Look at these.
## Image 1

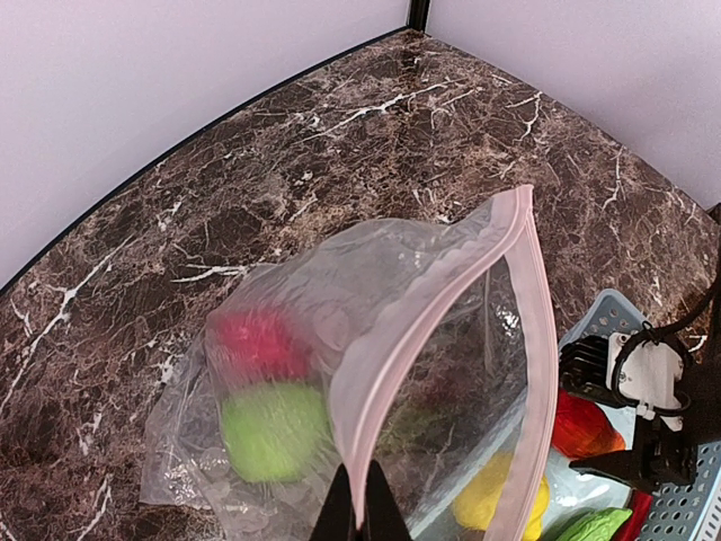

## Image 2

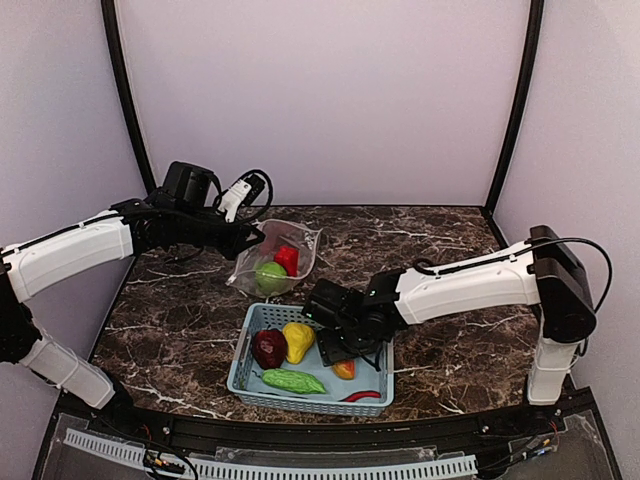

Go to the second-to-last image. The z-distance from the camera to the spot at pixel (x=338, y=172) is 45 cm.
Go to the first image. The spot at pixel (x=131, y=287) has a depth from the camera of 36 cm.
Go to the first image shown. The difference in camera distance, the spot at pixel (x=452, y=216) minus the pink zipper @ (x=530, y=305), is 27 cm.
